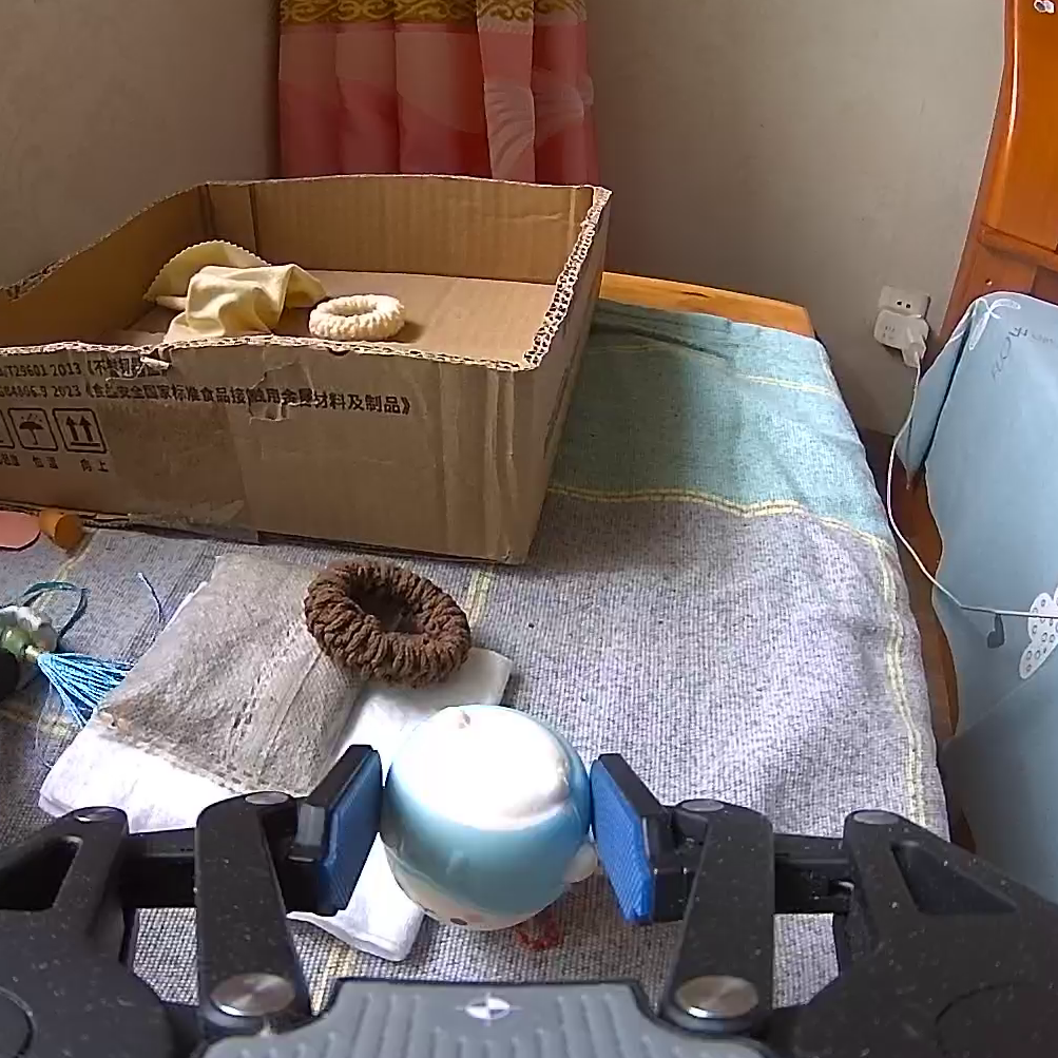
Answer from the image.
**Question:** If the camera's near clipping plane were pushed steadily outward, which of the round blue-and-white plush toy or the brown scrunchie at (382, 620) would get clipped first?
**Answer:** the round blue-and-white plush toy

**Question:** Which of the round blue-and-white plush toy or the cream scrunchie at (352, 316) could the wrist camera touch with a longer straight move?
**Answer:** the cream scrunchie

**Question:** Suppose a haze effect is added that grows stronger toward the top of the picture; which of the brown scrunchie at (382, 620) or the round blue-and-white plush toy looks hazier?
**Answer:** the brown scrunchie

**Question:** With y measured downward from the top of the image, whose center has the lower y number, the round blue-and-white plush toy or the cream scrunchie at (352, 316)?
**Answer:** the cream scrunchie

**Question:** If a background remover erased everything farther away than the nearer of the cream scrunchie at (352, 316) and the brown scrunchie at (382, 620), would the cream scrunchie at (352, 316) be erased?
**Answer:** yes

